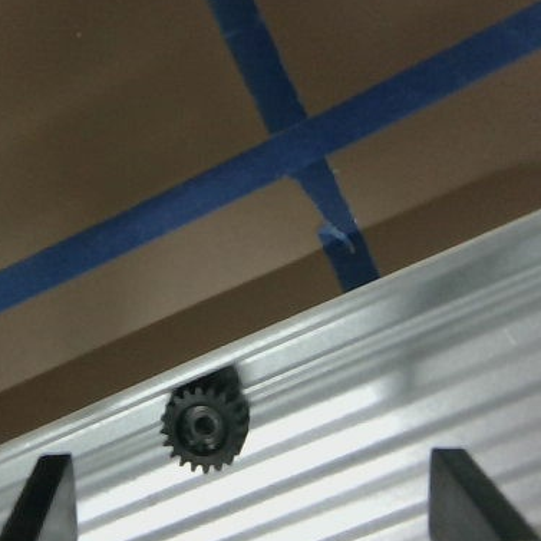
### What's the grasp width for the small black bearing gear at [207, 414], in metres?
0.023 m

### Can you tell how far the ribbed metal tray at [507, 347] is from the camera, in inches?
6.5 in

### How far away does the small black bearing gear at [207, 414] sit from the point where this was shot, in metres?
0.165 m

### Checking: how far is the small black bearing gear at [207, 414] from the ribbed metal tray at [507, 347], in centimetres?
7.6 cm

